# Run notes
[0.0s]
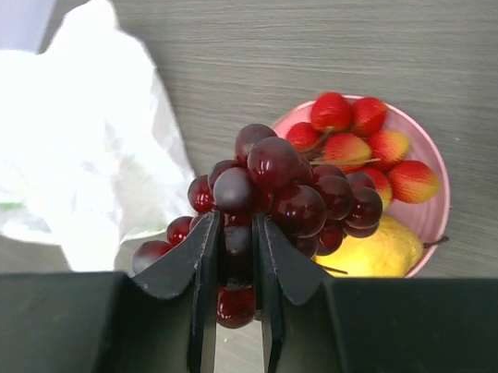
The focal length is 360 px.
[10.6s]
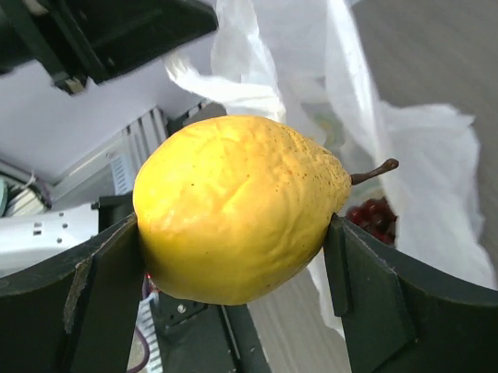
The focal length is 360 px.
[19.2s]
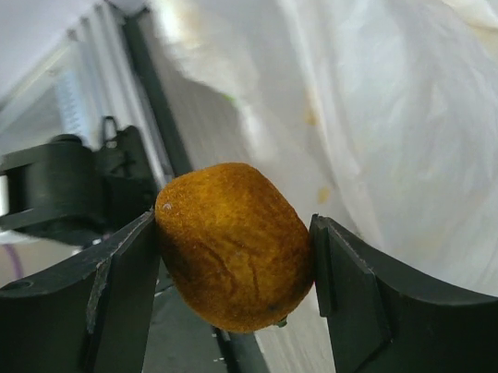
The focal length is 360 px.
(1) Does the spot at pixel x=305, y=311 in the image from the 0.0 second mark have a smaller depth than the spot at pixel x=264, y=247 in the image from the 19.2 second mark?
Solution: yes
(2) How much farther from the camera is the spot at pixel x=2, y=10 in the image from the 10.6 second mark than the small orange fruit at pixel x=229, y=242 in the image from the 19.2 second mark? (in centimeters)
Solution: 5.8
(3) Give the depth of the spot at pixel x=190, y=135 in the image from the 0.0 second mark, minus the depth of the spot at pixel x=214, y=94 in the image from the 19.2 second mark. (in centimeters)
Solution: 6.9
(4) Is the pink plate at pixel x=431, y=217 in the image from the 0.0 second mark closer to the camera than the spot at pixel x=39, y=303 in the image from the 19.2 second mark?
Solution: no
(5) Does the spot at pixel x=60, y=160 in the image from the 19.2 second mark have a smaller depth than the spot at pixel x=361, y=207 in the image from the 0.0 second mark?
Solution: no
